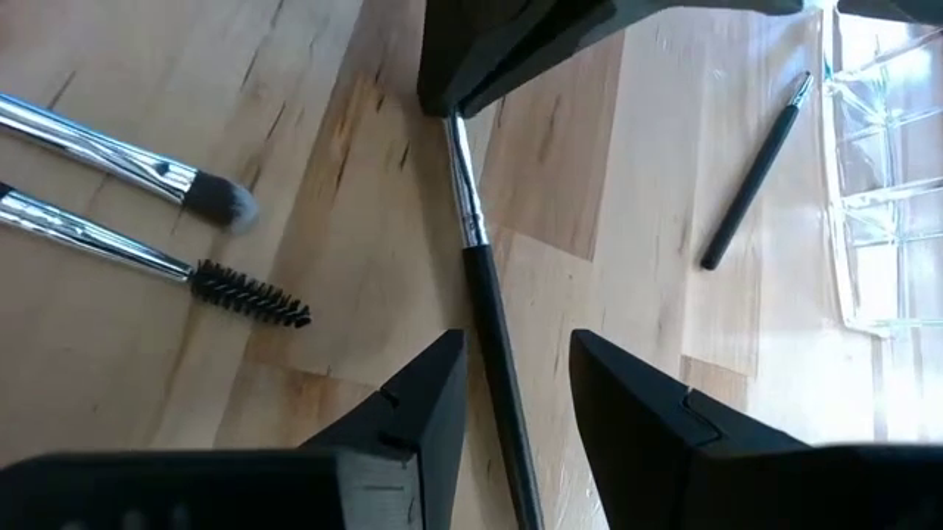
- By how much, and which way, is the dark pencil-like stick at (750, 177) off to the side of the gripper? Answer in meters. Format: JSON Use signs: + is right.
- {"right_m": 0.101}
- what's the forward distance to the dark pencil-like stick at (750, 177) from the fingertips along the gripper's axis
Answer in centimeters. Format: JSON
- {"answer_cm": 10.3}
